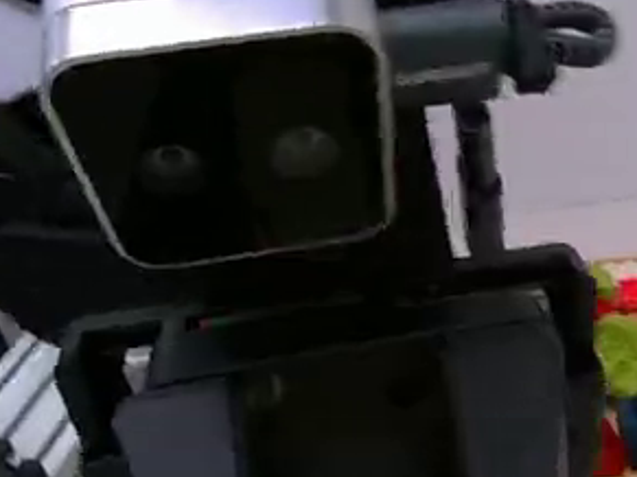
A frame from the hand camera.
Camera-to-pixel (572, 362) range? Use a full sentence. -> The distance between the lens and pixel (572, 362) is 164 mm.
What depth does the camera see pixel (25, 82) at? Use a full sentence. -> Relative to the camera, pixel (25, 82) sits at a depth of 268 mm.
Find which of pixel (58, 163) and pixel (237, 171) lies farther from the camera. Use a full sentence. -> Seen from the camera, of pixel (58, 163) and pixel (237, 171) the further one is pixel (58, 163).
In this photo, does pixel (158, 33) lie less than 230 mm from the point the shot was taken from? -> yes
